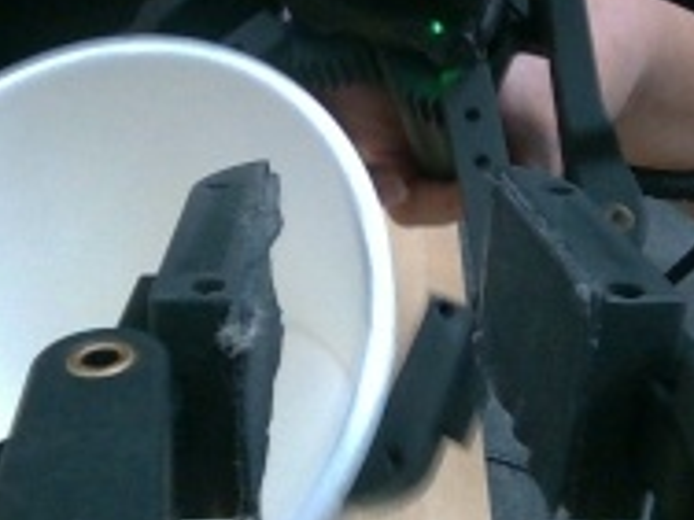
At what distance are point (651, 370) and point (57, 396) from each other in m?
0.05

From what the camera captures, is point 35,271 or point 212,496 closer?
point 212,496

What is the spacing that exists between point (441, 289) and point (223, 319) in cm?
34.0

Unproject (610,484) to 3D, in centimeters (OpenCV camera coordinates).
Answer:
(2.6, 2.2, 8.2)

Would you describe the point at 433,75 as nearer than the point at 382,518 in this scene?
Yes

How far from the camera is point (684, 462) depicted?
7.2 centimetres

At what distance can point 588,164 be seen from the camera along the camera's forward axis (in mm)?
155

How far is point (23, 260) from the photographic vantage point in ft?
0.48

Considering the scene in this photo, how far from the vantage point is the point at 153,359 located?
71 millimetres

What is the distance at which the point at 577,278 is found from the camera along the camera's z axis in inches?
3.10

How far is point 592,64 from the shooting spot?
6.17 inches

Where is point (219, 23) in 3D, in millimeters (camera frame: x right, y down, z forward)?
(-29, -54, 180)

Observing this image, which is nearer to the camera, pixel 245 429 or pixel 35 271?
pixel 245 429

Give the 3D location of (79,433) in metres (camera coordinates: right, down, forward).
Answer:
(-0.021, 0.013, 0.062)

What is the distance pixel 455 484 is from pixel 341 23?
0.21 m

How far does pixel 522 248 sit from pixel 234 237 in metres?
0.03

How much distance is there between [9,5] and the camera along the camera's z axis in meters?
1.27

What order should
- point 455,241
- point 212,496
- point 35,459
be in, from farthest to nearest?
point 455,241, point 212,496, point 35,459

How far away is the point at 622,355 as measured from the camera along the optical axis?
0.08m

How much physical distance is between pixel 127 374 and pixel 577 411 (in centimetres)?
4.2

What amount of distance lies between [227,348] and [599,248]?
0.04 meters

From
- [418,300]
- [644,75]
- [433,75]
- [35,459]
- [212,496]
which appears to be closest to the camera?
[35,459]

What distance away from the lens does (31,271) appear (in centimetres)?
14.9
